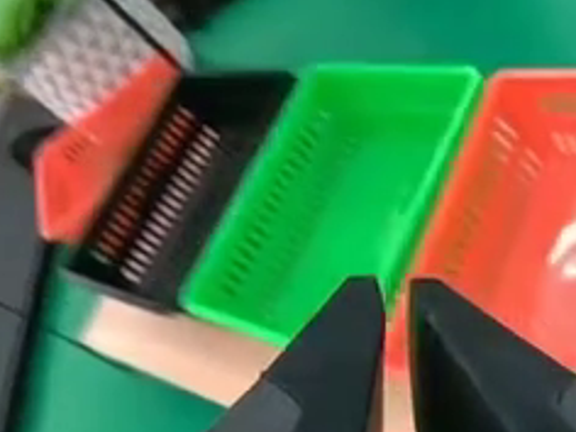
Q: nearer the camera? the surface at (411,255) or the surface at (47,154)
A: surface at (411,255)
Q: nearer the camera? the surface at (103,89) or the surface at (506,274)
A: surface at (506,274)
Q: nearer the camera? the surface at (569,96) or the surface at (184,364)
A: surface at (569,96)
